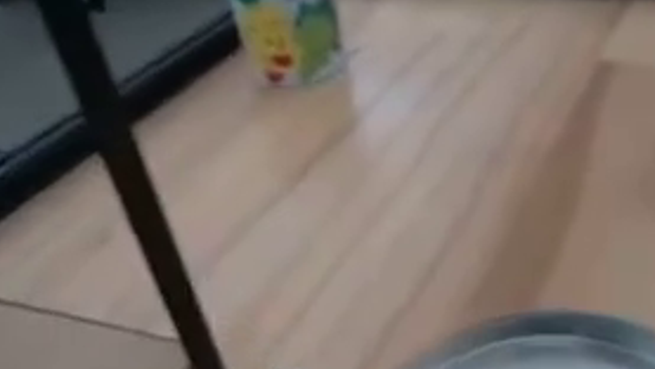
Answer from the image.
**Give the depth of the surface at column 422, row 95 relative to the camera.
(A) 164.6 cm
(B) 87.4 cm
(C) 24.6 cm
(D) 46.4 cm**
D

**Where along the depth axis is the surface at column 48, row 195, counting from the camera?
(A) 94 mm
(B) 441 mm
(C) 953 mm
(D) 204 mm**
B

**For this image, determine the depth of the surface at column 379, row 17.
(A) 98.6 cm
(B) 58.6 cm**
B

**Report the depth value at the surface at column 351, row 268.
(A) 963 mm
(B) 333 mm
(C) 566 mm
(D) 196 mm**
B

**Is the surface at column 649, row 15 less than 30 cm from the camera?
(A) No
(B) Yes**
A

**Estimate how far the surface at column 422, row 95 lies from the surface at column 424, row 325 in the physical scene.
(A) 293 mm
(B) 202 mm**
B

